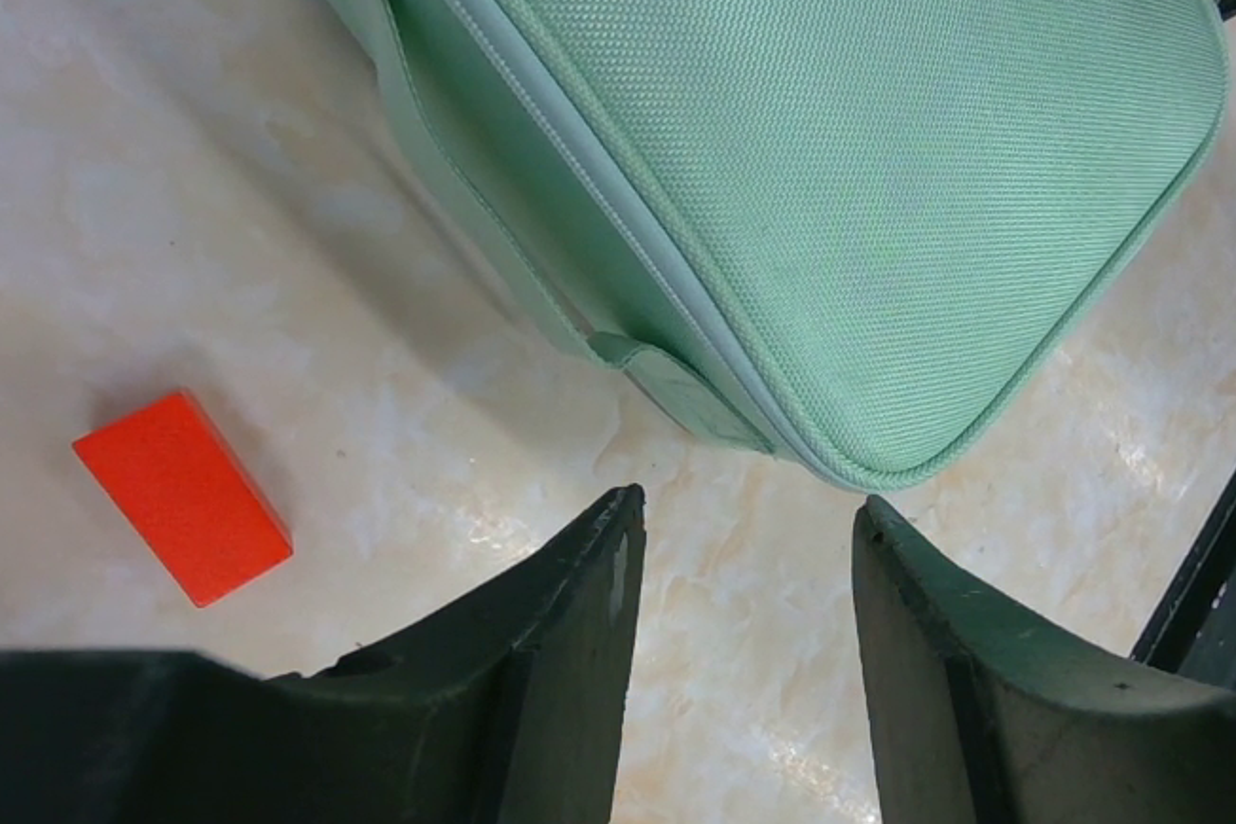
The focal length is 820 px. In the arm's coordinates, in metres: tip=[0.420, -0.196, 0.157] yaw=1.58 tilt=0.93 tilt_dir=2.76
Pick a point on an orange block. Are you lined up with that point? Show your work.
Orange block: pixel (167, 468)
Where the gripper would land, going straight down: (549, 454)
Error right in the picture ≈ -0.103 m
Error up in the picture ≈ 0.003 m
Picture right, in the arm's axes = (cos(yaw), sin(yaw)) = (cos(1.58), sin(1.58)) = (-0.009, 1.000)
Picture up, in the arm's axes = (-sin(yaw), cos(yaw)) = (-1.000, -0.009)
Move = error right × picture right + error up × picture up = -0.103 × (-0.009, 1.000) + 0.003 × (-1.000, -0.009) = (-0.002, -0.103) m
New position = tip + move = (0.420, -0.196) + (-0.002, -0.103) = (0.418, -0.299) m
Length of the move = √((-0.002)² + (-0.103)²) = 0.103 m
Lined up (within 0.02 m)? 0.103 ≥ 0.02, so no
